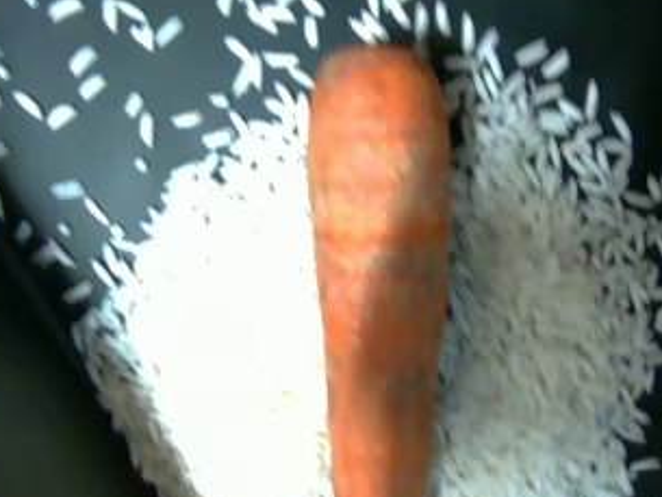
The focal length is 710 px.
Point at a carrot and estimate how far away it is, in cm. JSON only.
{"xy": [378, 122], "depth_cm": 12.4}
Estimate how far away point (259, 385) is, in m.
0.160
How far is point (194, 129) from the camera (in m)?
0.150
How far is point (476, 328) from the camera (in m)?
0.157
